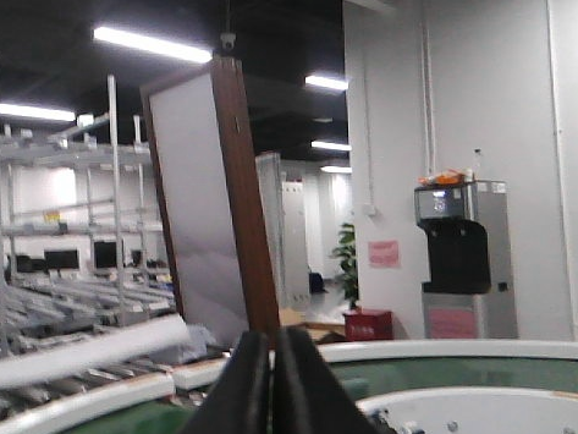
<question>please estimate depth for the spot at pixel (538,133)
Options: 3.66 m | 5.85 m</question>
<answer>3.66 m</answer>
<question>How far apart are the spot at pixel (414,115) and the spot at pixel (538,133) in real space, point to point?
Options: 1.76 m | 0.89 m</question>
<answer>0.89 m</answer>
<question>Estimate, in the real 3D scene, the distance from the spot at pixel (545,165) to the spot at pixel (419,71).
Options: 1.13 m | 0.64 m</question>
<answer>1.13 m</answer>
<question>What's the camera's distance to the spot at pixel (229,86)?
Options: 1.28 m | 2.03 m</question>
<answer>2.03 m</answer>
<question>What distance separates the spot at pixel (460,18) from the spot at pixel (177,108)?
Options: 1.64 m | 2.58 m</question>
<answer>2.58 m</answer>
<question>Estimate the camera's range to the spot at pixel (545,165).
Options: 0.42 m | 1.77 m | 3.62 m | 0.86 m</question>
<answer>3.62 m</answer>
